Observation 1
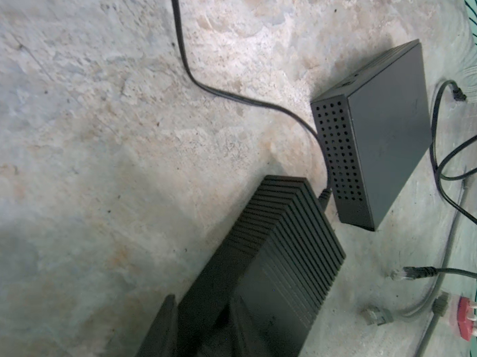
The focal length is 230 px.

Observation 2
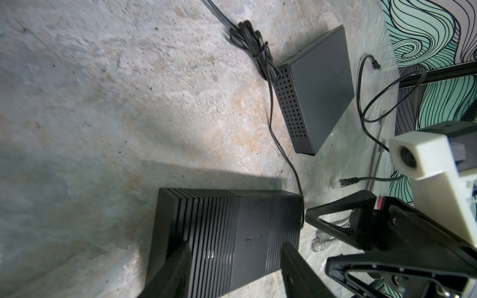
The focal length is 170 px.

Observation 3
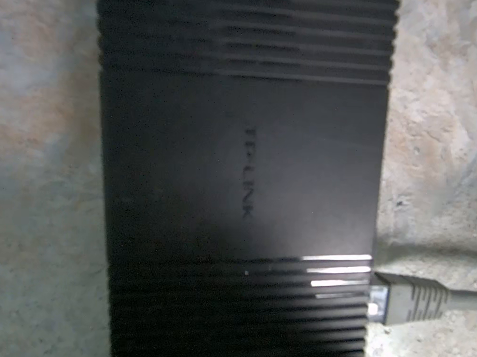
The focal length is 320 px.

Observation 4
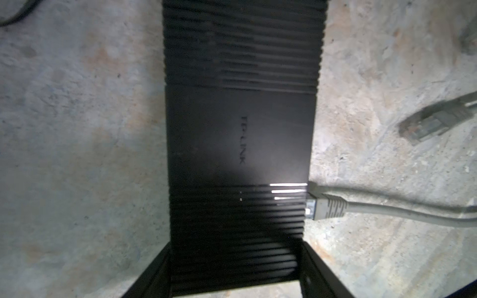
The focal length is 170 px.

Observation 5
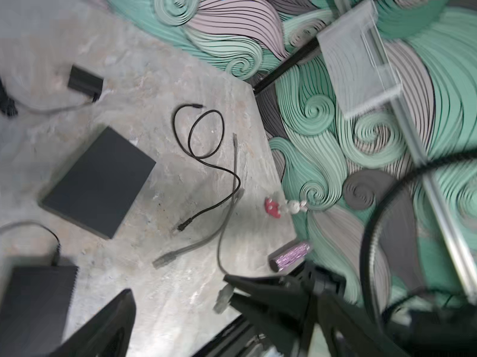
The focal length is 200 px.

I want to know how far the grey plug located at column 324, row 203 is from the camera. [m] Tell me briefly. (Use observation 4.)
The depth is 0.095 m.
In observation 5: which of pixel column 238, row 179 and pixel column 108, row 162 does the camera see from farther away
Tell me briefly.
It would be pixel column 238, row 179.
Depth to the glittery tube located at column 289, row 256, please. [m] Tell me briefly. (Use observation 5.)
About 0.626 m.
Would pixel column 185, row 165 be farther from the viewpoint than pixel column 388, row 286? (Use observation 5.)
no
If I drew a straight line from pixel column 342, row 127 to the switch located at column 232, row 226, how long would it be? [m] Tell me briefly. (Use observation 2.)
Just about 0.293 m.
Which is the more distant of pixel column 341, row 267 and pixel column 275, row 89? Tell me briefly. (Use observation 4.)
It would be pixel column 341, row 267.
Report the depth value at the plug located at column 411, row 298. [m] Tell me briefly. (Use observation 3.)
Close to 0.095 m.
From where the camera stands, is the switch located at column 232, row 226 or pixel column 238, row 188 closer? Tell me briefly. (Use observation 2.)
The switch located at column 232, row 226 is in front.
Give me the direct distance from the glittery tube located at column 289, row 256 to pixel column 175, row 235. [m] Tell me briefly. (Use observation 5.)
Approximately 0.380 m.
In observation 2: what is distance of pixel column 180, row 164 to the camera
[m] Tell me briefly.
That's 0.122 m.
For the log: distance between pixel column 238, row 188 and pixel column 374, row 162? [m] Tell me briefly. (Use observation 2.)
Roughly 0.483 m.
